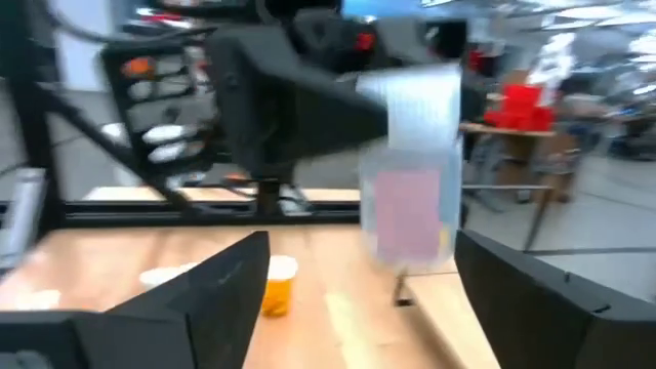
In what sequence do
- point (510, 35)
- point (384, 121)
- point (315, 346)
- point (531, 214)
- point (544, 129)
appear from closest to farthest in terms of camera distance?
point (384, 121) < point (315, 346) < point (544, 129) < point (531, 214) < point (510, 35)

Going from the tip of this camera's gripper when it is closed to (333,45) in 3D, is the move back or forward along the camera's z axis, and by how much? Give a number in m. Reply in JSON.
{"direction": "forward", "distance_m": 0.059}

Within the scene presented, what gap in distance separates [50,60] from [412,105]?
0.606 meters

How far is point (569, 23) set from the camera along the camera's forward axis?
418.2 cm

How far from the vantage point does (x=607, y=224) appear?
2.899 m

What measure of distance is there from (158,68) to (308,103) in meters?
0.070

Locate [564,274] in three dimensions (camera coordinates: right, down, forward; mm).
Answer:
(52, 20, 72)

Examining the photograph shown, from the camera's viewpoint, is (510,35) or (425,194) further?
(510,35)

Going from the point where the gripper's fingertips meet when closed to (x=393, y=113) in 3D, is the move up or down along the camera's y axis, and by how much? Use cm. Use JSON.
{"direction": "up", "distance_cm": 3.9}

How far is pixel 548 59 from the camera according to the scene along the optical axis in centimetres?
278.1

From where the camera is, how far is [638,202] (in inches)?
131.84

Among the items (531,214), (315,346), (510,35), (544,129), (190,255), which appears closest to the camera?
(315,346)

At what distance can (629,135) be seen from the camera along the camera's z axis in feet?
14.004

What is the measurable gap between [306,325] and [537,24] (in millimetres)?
5210

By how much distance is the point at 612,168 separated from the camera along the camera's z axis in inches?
171.77

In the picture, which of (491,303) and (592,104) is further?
(592,104)

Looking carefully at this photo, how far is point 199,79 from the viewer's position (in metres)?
0.145

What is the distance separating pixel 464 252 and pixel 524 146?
3.469 meters

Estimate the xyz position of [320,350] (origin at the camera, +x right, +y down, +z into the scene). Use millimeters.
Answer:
(-11, 190, 381)

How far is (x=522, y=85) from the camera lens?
2.700m

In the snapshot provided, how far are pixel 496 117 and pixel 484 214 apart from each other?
824mm

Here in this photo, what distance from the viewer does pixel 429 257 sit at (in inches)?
4.15

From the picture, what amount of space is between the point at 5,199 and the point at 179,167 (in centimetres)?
64.5

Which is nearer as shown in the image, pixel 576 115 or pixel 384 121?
pixel 384 121

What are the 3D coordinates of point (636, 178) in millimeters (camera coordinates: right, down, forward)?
(3770, -82, 4030)

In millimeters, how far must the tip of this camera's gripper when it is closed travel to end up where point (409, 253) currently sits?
16

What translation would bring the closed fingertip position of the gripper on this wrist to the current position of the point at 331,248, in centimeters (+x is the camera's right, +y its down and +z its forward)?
(-0.7, 9.3, 48.0)
